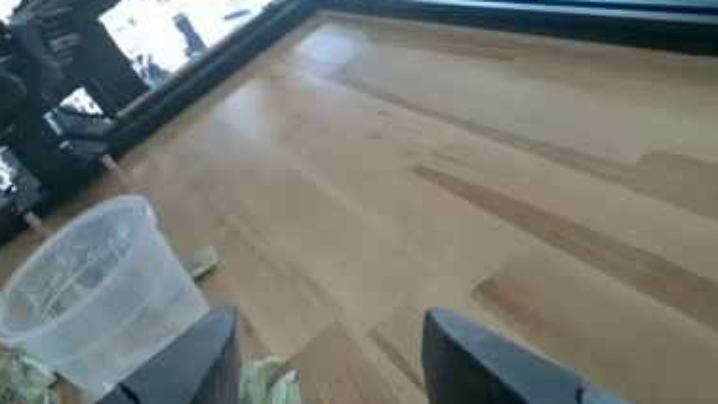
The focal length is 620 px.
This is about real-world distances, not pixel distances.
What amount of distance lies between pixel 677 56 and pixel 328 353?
0.248 metres

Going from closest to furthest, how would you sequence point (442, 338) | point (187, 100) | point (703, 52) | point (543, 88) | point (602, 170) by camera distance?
point (442, 338) → point (602, 170) → point (703, 52) → point (543, 88) → point (187, 100)

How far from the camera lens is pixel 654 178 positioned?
0.989 ft

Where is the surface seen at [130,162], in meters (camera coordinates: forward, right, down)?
(0.660, -0.253, -0.044)

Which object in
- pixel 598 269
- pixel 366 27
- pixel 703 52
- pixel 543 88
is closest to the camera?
pixel 598 269

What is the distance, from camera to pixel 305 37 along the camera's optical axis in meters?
0.699

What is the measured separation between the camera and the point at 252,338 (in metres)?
0.339

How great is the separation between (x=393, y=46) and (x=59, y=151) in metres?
0.388

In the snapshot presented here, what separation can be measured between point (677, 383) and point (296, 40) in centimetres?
56.6

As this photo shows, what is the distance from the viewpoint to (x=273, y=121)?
561 millimetres

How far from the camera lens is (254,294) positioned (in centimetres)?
37.0

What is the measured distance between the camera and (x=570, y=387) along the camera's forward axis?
7.7 centimetres

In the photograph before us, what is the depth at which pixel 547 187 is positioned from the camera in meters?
0.327

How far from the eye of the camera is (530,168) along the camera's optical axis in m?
0.346

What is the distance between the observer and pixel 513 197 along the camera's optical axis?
1.096 feet

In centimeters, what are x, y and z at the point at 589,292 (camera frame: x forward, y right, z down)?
(26.8, 9.4, 3.8)

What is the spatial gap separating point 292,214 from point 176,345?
336 mm

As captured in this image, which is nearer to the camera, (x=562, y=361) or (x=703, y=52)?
(x=562, y=361)

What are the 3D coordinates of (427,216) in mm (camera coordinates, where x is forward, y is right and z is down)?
(353, 37, 8)

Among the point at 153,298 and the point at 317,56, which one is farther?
the point at 317,56

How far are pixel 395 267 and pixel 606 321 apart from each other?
0.363 feet

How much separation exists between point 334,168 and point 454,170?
10.0 cm

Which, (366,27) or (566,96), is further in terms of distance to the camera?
(366,27)
